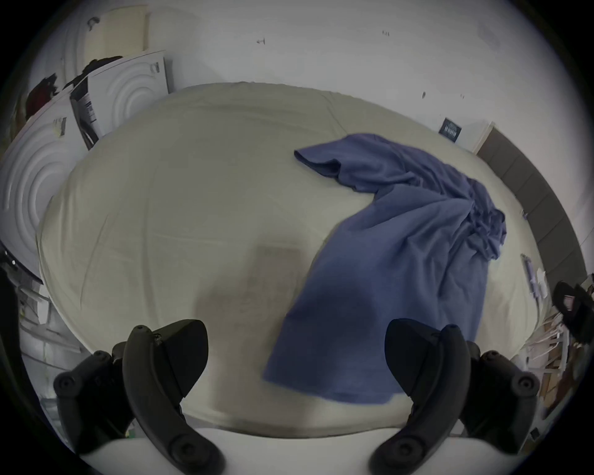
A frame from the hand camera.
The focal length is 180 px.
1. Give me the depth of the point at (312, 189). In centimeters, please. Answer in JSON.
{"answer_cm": 24.1}
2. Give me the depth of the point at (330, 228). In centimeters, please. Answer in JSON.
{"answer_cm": 21.0}
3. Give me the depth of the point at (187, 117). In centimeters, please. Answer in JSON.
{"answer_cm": 36.6}
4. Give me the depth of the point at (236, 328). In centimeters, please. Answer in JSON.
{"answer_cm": 14.2}
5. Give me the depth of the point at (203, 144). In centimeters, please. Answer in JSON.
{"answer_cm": 28.3}
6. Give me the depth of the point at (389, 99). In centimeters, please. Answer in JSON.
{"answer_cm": 72.3}
